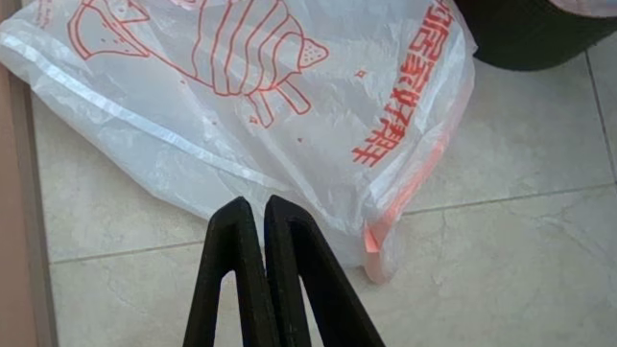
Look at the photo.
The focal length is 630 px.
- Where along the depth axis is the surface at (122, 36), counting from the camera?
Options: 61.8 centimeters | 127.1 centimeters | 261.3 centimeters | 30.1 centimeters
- 61.8 centimeters
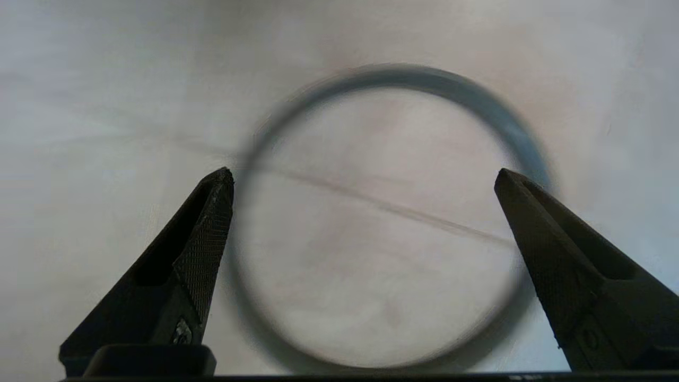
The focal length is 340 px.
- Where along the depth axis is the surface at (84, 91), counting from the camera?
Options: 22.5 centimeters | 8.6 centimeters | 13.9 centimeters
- 22.5 centimeters
